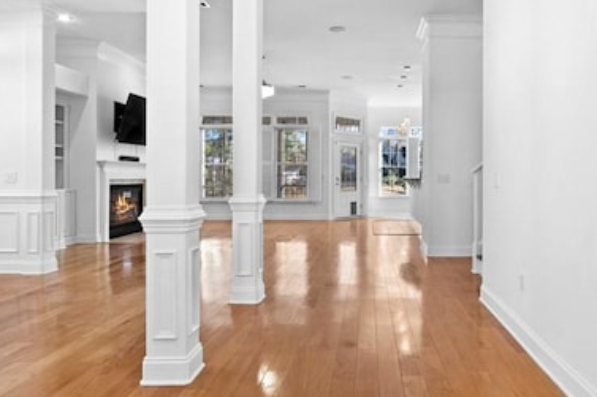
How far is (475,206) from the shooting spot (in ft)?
17.5

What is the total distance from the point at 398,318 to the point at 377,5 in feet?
13.1

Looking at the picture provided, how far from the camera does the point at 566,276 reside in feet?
8.06

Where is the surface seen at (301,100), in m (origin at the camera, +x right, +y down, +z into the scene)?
(0.11, -2.37, 12.70)

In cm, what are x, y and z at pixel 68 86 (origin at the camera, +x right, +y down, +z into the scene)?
(-325, -164, 811)

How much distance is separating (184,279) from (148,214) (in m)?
0.38

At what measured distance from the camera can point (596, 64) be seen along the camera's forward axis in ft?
6.83

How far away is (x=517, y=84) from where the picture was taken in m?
3.26

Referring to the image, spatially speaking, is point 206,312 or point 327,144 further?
point 327,144

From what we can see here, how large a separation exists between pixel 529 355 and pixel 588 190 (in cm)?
122

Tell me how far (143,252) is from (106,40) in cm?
327

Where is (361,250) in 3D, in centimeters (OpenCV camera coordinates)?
(93, 75, 756)

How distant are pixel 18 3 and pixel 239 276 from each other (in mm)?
4011

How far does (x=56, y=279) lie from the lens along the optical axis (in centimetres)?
591

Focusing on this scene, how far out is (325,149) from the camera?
12.6m

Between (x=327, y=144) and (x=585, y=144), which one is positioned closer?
(x=585, y=144)

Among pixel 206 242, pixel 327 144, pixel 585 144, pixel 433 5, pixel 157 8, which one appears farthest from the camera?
pixel 327 144

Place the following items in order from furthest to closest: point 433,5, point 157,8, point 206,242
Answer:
point 206,242, point 433,5, point 157,8

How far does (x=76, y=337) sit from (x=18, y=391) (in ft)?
2.85

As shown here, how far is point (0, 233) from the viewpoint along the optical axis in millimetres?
6360

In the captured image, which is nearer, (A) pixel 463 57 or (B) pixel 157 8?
(B) pixel 157 8

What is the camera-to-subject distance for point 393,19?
674cm

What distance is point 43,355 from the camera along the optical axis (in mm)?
3372
